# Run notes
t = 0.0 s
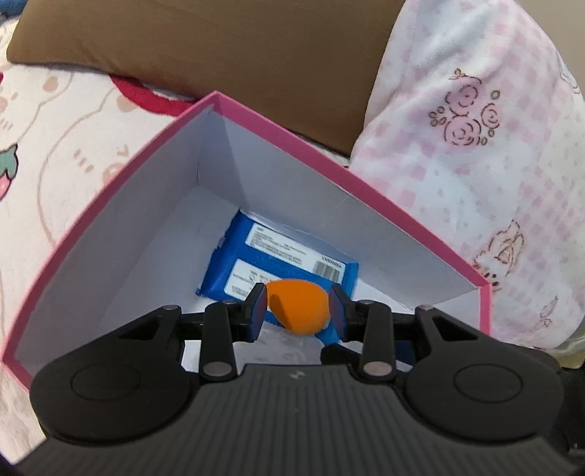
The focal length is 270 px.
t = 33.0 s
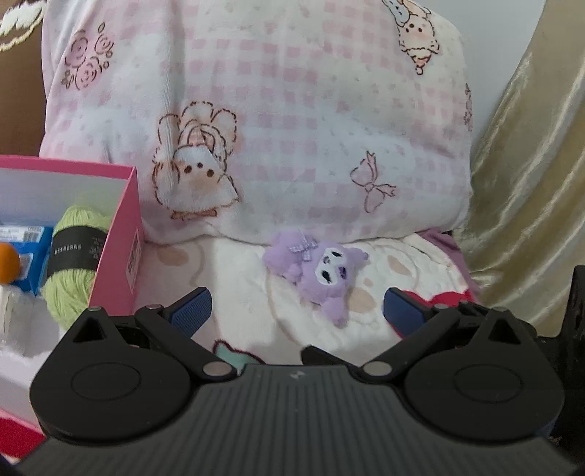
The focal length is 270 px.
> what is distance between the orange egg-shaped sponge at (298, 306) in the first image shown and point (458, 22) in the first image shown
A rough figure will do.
~26 cm
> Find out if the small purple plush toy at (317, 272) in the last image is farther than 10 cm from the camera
Yes
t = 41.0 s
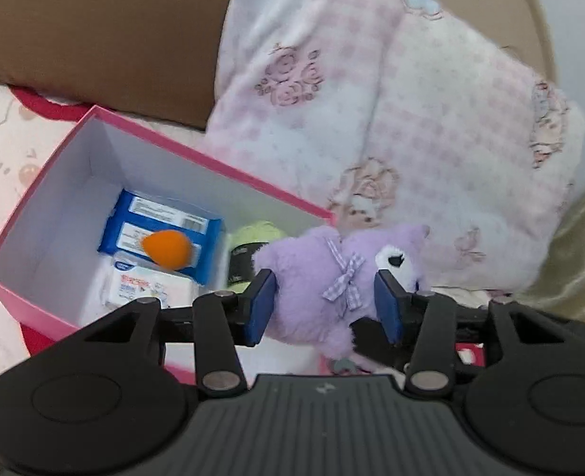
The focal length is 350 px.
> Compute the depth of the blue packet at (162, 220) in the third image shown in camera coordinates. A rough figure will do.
~37 cm
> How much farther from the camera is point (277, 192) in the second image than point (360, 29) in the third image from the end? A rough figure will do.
10 cm
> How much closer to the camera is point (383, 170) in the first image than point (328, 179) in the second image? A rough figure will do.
8 cm
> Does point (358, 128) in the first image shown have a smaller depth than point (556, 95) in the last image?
Yes
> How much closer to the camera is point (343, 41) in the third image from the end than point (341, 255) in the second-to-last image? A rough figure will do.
10 cm
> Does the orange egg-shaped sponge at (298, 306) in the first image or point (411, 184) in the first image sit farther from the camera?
Point (411, 184) in the first image
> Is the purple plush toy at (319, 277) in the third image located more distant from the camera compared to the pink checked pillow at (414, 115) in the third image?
No
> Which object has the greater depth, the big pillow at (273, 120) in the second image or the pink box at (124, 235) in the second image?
The big pillow
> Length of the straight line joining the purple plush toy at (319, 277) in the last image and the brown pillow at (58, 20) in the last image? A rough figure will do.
~44 cm
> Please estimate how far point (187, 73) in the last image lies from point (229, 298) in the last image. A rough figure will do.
~37 cm
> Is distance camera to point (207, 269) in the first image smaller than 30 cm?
Yes
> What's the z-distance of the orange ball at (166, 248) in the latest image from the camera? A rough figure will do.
~33 cm
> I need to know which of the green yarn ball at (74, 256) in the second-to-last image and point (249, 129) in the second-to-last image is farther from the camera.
Point (249, 129) in the second-to-last image
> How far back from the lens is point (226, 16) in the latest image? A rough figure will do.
~34 cm
